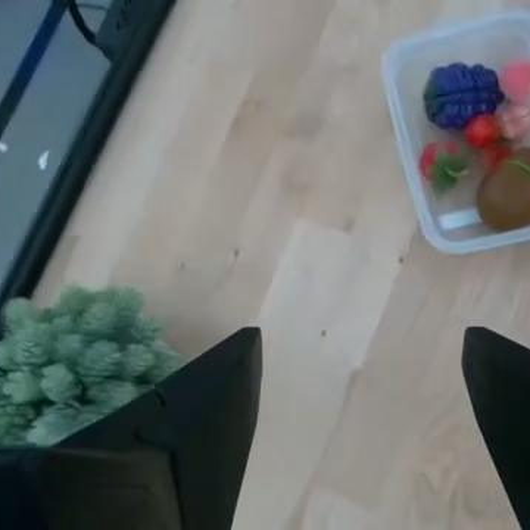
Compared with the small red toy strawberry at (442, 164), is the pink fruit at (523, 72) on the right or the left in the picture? right
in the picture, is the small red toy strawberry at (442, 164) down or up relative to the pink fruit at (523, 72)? down
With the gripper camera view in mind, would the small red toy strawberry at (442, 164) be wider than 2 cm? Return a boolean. true
